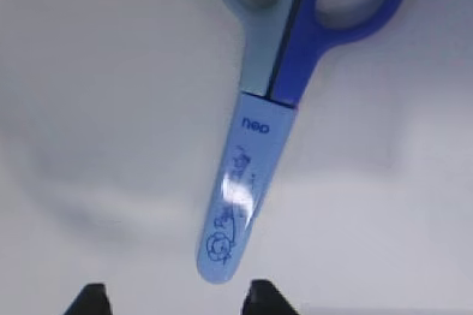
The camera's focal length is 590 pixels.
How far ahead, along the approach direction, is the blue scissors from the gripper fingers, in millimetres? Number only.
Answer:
72
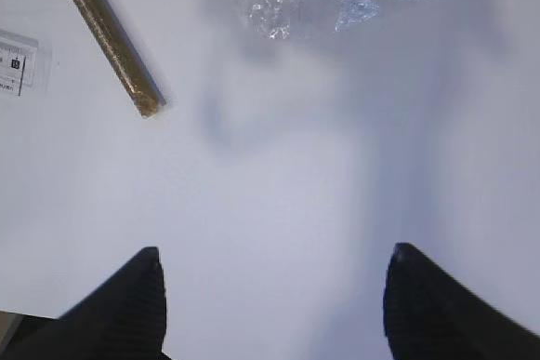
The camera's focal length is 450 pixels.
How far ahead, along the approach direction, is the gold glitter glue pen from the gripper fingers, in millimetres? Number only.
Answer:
187
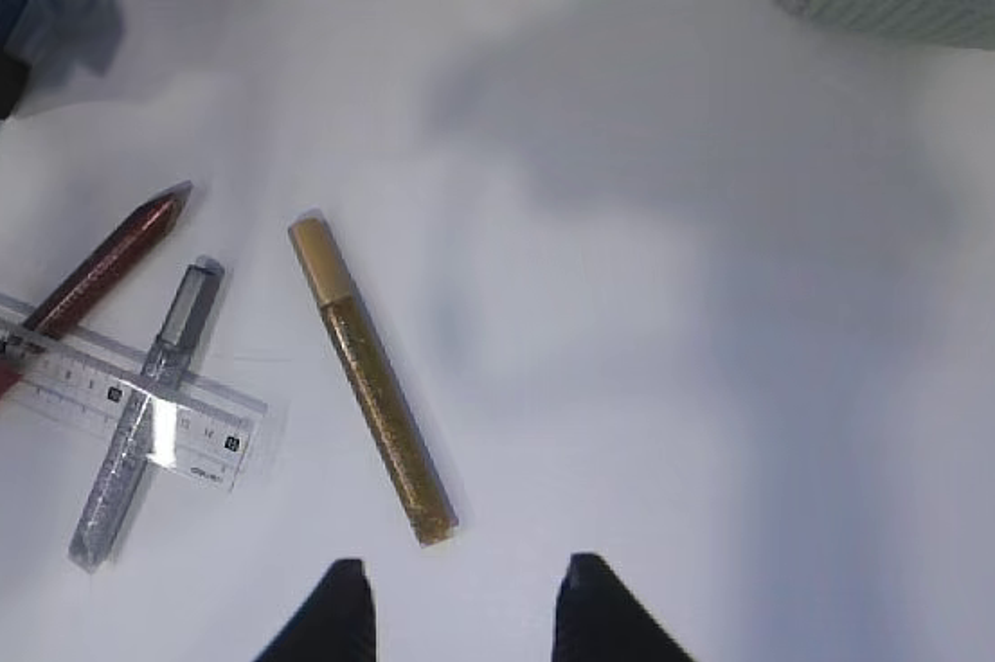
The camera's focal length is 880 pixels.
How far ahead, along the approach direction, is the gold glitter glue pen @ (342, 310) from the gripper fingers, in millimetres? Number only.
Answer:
209
